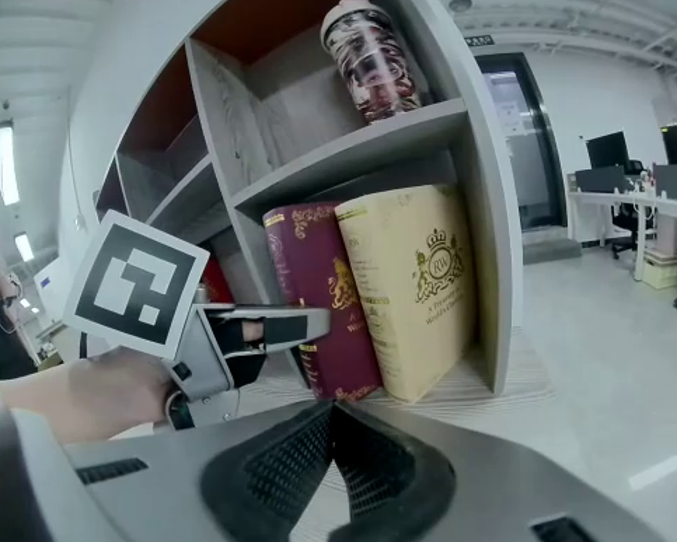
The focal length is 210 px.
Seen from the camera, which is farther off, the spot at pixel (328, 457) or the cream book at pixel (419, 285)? The cream book at pixel (419, 285).
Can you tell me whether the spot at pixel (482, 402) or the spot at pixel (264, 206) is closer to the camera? The spot at pixel (482, 402).
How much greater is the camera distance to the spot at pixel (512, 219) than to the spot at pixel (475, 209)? 2.5 inches.
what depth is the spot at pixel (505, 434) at 5.0 inches.
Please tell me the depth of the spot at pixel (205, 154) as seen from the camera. 14.7 inches.
